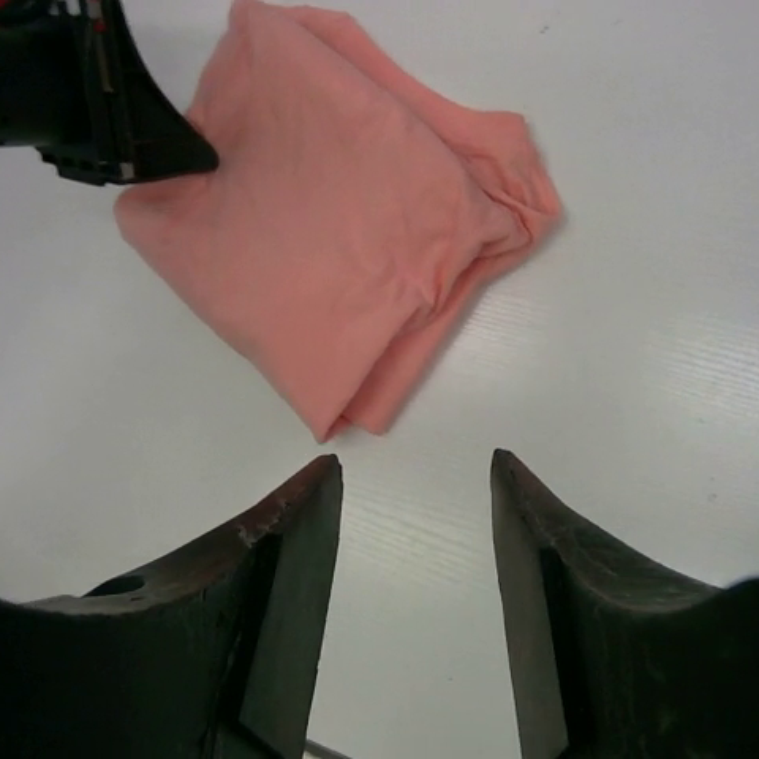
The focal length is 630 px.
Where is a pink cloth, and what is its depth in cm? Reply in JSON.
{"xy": [366, 201], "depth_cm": 38.6}
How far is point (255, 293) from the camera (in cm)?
40.7
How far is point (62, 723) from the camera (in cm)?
4.4
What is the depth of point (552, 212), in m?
0.380
